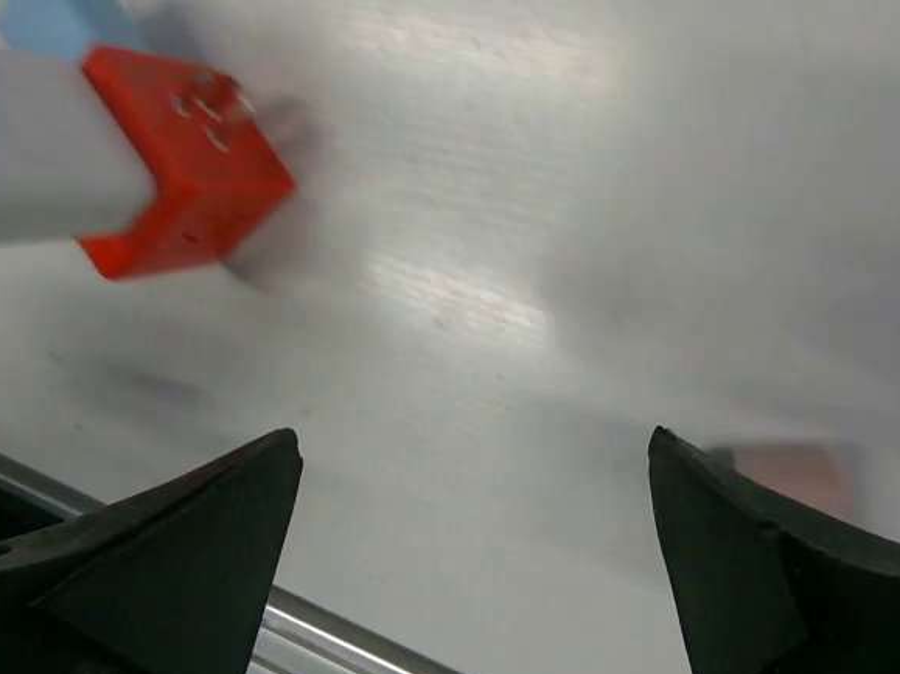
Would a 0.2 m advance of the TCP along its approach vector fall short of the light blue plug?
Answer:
no
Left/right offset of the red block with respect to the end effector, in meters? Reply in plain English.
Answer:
0.094 m left, more or less.
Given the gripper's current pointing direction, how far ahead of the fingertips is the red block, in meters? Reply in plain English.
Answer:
Still 0.113 m.
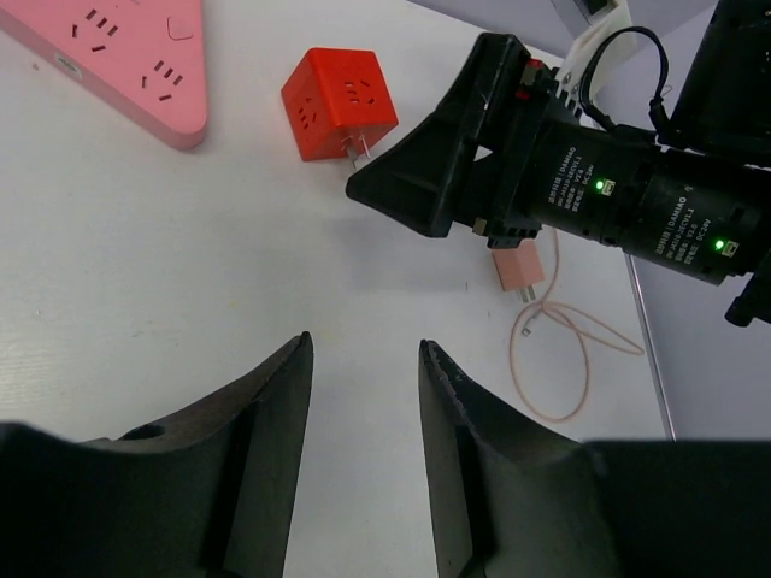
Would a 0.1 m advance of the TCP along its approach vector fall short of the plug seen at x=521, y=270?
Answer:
yes
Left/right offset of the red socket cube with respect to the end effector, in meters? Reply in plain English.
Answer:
0.030 m left, more or less.
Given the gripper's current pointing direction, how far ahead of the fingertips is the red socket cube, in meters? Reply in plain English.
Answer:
Still 0.229 m.
